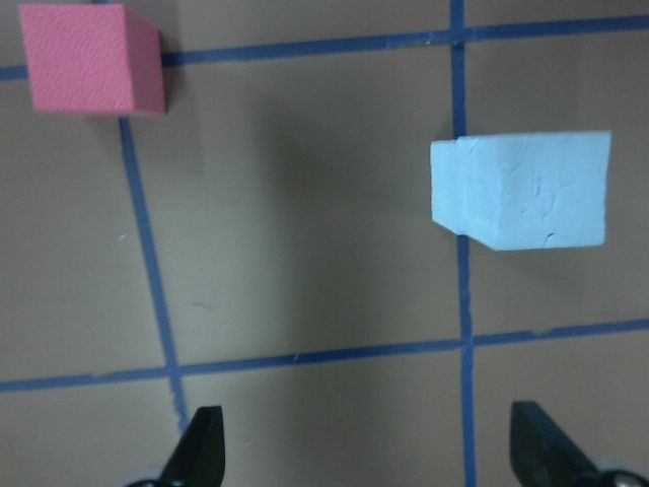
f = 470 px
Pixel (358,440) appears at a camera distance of 40.3 centimetres.
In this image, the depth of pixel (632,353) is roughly 39.5 centimetres.
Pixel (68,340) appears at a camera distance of 37.4 centimetres.
